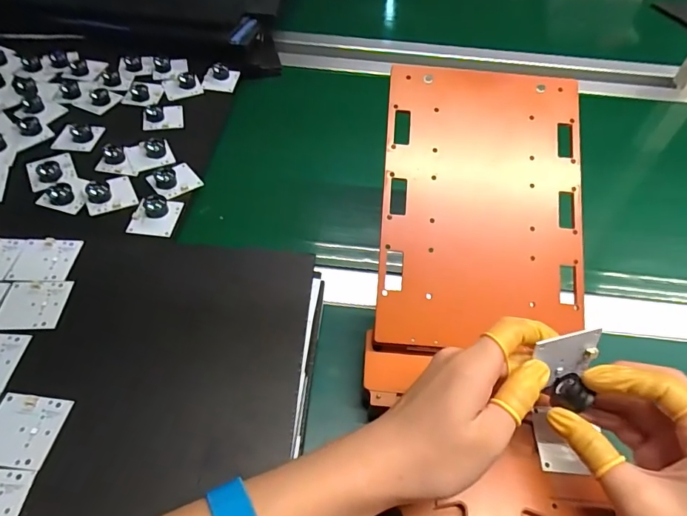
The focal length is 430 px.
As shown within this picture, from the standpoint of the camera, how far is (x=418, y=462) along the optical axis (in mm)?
227

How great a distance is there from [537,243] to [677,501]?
0.596 ft

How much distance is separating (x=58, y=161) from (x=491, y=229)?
1.467ft

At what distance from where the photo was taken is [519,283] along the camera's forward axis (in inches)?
13.12

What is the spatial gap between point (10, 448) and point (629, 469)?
0.36 m

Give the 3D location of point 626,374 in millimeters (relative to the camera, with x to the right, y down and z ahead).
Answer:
(161, 66, 243)

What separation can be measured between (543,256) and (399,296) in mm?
117

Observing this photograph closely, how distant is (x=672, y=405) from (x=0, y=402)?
407 millimetres

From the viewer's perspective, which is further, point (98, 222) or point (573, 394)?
point (98, 222)

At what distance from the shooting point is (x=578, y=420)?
25.4cm

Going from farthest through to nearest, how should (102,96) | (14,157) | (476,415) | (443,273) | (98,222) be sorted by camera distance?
(102,96)
(14,157)
(98,222)
(443,273)
(476,415)

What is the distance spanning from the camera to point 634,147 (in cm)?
78.3

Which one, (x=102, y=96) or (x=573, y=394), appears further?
(x=102, y=96)

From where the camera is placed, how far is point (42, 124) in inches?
19.60

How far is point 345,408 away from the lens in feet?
1.14

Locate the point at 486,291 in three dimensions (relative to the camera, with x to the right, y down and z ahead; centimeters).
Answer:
(11.1, 2.6, 33.2)

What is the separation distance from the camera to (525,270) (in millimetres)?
334

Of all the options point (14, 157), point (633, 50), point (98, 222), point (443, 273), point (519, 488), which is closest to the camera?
point (519, 488)

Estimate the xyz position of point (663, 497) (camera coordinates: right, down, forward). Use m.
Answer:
(0.162, 0.121, 0.217)

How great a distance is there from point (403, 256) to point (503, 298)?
0.274 feet

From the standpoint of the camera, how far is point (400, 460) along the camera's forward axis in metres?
0.23

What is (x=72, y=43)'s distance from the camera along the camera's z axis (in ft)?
1.90

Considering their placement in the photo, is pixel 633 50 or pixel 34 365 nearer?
pixel 34 365
